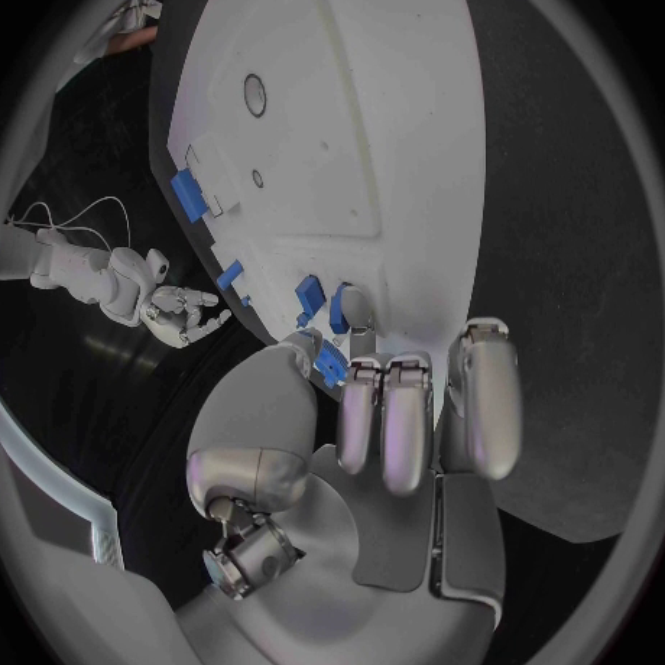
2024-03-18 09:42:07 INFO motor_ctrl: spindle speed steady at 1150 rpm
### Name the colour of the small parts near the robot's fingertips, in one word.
Blue

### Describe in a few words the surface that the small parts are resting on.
A smooth, pale board

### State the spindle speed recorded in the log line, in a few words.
1150 rpm

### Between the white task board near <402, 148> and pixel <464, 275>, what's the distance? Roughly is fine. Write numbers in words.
six centimetres

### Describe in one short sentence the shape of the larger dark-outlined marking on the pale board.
It is a rounded oval.

